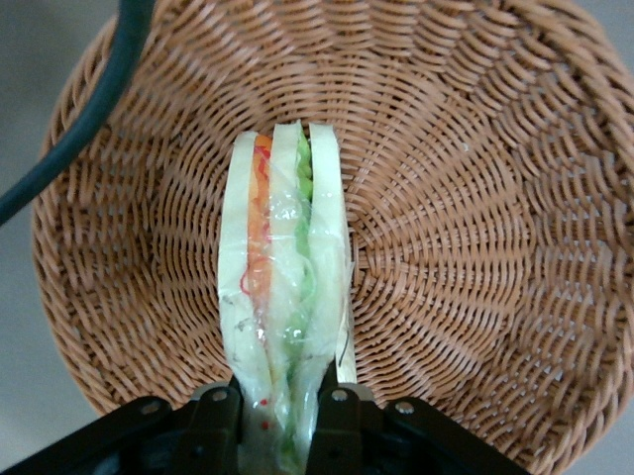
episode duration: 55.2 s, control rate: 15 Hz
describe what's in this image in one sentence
A black gripper holds a plastic-wrapped sandwich over a round woven wicker basket.
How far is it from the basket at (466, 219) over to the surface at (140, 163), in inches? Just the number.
7.0
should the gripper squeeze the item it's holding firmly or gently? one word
Gently
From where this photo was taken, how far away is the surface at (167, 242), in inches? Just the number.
8.9
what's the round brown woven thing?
a wicker basket
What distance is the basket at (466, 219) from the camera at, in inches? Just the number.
7.9
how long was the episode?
55.2 s
